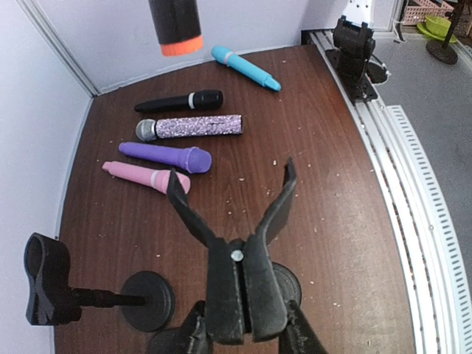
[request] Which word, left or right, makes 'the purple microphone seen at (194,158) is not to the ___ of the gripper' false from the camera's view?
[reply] left
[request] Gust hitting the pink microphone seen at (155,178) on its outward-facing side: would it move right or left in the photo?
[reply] right
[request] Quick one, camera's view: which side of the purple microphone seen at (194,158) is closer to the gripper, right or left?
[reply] right
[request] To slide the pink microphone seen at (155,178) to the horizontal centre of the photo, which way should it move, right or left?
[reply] right
